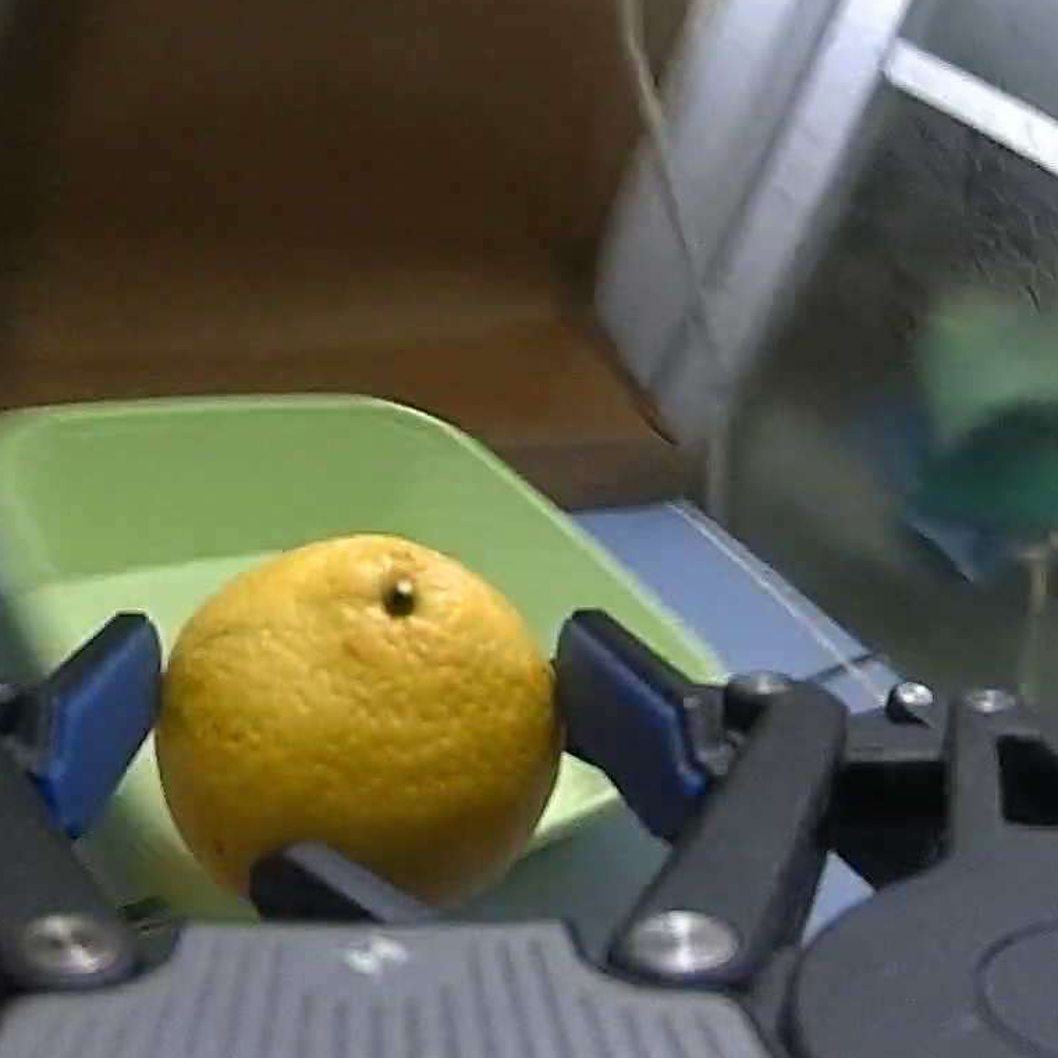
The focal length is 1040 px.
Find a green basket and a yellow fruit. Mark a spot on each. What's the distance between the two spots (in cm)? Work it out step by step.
Green basket: pixel (106, 507), depth ≈ 30.3 cm
Yellow fruit: pixel (361, 696), depth ≈ 11.4 cm
Difference across the image ≈ 8.0 cm
Depth difference = 30.3 - 11.4 = 18.9 cm
Total distance = √(difference across the image² + depth difference²) = √(8.0² + 18.9²) = 20.5 cm
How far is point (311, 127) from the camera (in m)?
0.431
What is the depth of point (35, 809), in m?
0.075
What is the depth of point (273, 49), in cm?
39.7
